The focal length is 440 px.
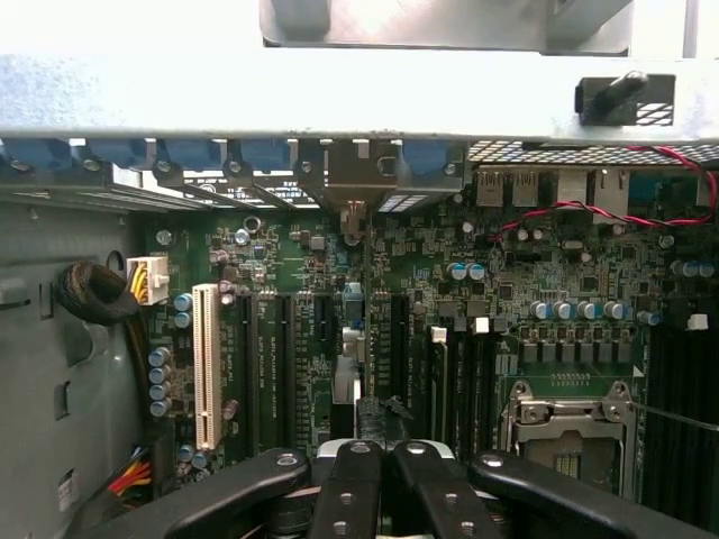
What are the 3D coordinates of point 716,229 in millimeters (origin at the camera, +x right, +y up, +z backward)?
(195, 25, -239)

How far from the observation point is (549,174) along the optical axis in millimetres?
217

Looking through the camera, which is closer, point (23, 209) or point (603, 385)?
point (23, 209)

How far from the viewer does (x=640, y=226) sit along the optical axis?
9.38 inches

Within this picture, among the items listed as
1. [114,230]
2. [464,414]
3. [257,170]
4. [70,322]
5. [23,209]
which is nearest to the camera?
[257,170]

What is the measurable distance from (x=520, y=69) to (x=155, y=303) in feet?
0.71

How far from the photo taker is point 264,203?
0.23 meters

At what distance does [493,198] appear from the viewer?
0.22 meters

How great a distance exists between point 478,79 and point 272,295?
0.17 metres

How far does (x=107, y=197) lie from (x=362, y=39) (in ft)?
0.54

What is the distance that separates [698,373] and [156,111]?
29.0 cm

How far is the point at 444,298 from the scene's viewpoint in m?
0.24

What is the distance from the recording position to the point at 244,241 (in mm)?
236

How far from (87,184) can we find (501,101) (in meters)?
0.12

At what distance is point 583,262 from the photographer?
0.24 m

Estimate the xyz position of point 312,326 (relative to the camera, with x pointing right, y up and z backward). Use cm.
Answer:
(-2.5, -2.8, -24.0)

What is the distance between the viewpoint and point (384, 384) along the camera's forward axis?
0.24m

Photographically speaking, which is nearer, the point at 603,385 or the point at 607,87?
the point at 607,87

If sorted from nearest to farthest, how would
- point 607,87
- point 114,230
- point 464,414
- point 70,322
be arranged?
1. point 607,87
2. point 70,322
3. point 114,230
4. point 464,414

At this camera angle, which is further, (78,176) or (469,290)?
(469,290)

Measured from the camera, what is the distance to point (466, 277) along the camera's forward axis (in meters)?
0.24

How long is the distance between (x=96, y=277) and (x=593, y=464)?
0.27 meters

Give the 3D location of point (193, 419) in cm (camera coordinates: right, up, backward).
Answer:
(-9.1, -8.0, -24.2)
